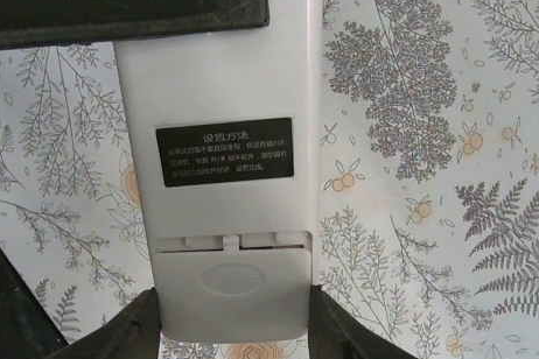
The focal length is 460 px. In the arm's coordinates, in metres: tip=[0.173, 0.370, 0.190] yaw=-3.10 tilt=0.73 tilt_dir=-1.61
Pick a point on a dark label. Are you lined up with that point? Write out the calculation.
Dark label: at (210, 154)
Where the gripper would land if lowered vertically: (236, 300)
Offset right in the picture ≈ -0.008 m
Offset up in the picture ≈ 0.046 m
Picture right, in the arm's axes = (cos(yaw), sin(yaw)) = (cos(-3.10), sin(-3.10)) = (-0.999, -0.042)
Picture up, in the arm's axes = (-sin(yaw), cos(yaw)) = (0.042, -0.999)
Move = offset right × picture right + offset up × picture up = -0.008 × (-0.999, -0.042) + 0.046 × (0.042, -0.999) = (0.010, -0.046) m
Goal = tip + move = (0.173, 0.370) + (0.010, -0.046) = (0.183, 0.324) m
Distance to move = √(0.010² + (-0.046)²) = 0.047 m
Lined up (within 0.02 m)? 0.047 ≥ 0.02, so no
